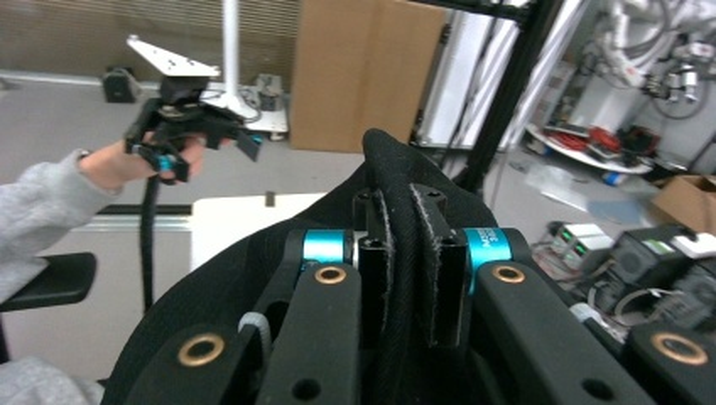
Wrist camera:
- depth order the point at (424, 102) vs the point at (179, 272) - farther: the point at (424, 102)
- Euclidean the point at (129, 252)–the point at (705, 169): 3.79 m
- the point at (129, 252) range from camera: 1.48 m
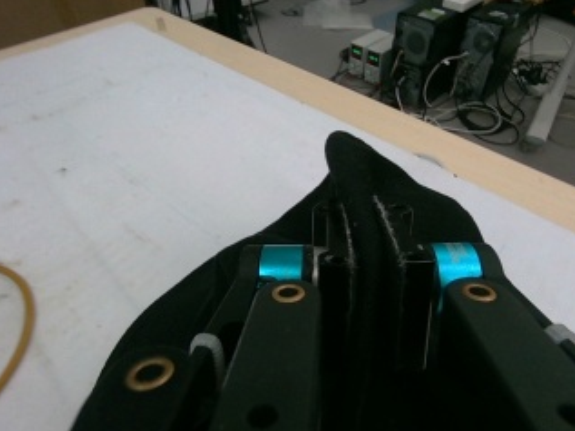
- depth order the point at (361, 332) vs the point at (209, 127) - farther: the point at (209, 127)
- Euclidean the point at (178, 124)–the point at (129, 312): 0.24 m
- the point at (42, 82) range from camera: 0.53 m
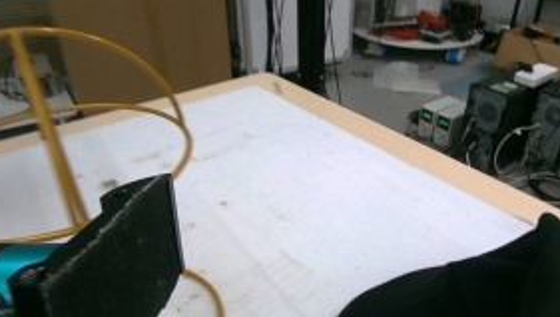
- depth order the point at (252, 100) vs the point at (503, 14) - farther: the point at (503, 14)
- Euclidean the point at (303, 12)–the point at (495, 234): 1.35 m
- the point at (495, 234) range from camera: 0.46 m
